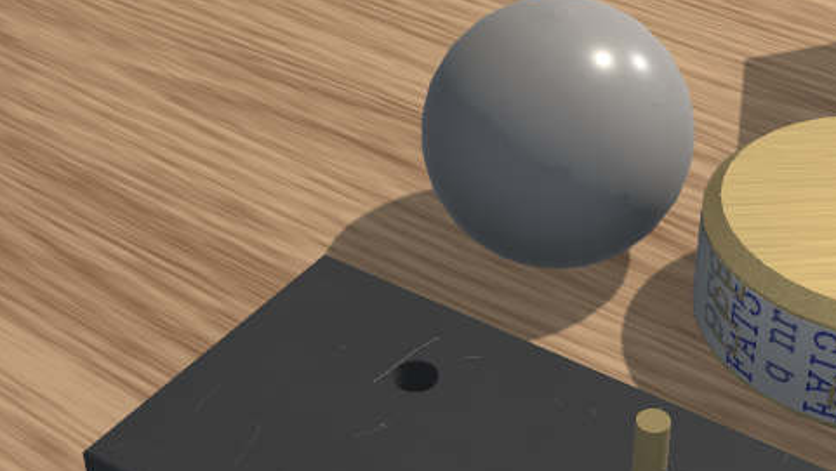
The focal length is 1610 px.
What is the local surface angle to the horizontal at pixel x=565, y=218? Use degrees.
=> Around 88 deg.
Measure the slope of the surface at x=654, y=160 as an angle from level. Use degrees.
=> Around 77 deg.
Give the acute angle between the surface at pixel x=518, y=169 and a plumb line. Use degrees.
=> Around 14 deg.
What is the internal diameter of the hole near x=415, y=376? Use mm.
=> Around 10 millimetres.
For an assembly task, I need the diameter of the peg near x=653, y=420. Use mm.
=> Around 6 millimetres.
